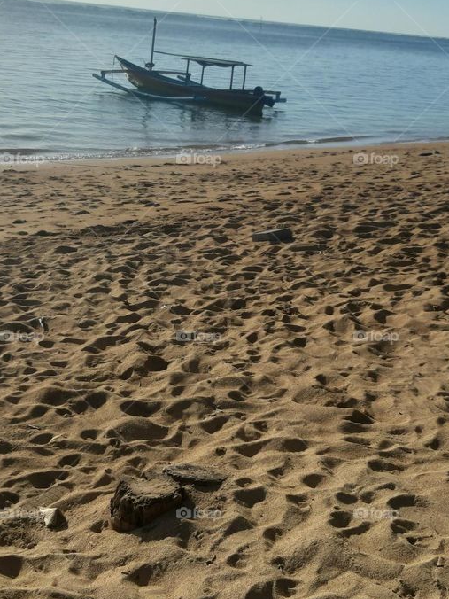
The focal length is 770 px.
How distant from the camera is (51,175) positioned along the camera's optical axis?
15369mm

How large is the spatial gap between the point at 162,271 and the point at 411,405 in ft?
12.2

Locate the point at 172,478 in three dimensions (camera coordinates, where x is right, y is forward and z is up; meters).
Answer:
(-0.31, 4.53, -1.04)

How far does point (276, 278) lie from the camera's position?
8.26 m

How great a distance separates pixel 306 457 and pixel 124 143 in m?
17.8

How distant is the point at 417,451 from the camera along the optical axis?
4930 millimetres

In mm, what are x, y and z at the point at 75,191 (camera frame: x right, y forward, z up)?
(-2614, 13442, 1893)

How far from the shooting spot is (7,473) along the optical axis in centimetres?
467

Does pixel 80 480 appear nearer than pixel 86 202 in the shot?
Yes

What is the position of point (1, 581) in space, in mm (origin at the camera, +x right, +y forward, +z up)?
(-1089, 3748, -1373)

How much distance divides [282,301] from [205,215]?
13.4 ft

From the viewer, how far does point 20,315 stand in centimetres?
708

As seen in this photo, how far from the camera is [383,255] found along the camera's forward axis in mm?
9030

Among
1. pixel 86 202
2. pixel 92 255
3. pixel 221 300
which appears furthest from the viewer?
pixel 86 202

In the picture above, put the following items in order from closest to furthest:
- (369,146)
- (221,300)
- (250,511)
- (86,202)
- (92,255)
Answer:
(250,511) < (221,300) < (92,255) < (86,202) < (369,146)

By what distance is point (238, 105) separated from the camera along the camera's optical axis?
1133 inches

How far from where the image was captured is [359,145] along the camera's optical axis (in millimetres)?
23346

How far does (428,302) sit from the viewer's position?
7397 mm

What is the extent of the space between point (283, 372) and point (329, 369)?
36cm

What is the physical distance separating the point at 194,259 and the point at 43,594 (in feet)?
18.6

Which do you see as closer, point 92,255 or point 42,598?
point 42,598

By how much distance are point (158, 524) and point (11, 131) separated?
60.4 feet

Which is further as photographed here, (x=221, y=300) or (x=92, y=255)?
(x=92, y=255)
